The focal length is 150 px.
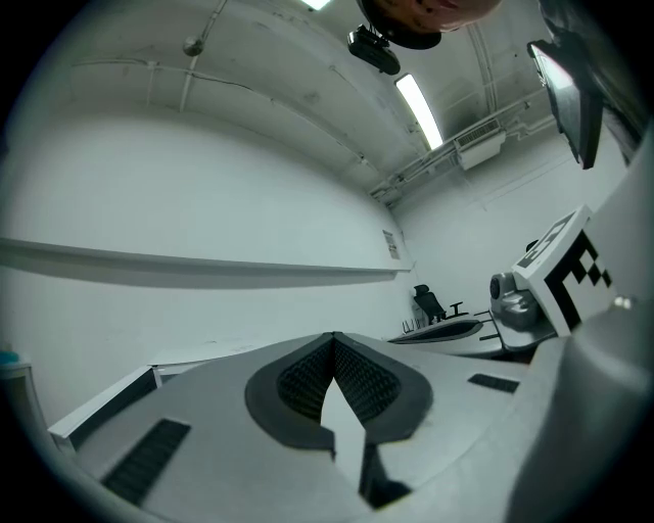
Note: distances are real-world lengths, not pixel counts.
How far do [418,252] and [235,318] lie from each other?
3.010m

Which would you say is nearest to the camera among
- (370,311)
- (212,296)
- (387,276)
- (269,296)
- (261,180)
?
(212,296)

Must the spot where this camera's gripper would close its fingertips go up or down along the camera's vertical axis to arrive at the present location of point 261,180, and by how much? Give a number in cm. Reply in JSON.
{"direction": "up", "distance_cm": 74.2}

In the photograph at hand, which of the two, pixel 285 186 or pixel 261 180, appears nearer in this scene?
pixel 261 180

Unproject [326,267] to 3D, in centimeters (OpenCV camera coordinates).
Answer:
(-1.3, 5.3, 135.5)

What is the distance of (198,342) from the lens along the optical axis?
0.657 metres

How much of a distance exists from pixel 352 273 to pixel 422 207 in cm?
215.5

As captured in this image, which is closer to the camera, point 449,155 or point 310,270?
point 310,270

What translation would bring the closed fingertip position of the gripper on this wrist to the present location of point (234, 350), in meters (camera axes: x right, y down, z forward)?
(-0.572, 0.490, 0.661)

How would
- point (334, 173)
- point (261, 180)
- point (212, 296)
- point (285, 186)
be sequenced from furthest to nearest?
point (334, 173)
point (285, 186)
point (261, 180)
point (212, 296)

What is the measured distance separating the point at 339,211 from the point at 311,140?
3.152 feet

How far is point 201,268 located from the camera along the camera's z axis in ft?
2.636

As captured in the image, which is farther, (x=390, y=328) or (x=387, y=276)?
(x=387, y=276)

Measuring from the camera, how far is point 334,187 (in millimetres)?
1894

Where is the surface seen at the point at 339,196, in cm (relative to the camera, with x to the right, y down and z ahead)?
(15.2, -83.1, 189.1)

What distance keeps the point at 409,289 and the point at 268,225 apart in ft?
8.081

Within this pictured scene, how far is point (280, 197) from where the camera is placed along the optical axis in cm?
124.0

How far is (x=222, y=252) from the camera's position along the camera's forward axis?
80.6 cm

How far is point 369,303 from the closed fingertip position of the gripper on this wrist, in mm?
1778

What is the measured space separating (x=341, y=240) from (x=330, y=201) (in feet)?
1.650

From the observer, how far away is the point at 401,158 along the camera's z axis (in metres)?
2.147

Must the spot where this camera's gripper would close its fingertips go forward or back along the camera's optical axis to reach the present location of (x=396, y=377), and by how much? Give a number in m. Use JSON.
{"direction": "back", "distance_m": 0.058}

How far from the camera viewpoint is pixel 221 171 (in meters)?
0.934

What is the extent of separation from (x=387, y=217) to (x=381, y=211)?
21.9 cm

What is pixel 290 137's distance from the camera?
4.858 ft

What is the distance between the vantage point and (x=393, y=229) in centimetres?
282.1

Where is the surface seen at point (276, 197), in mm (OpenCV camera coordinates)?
(-435, -537, 1212)
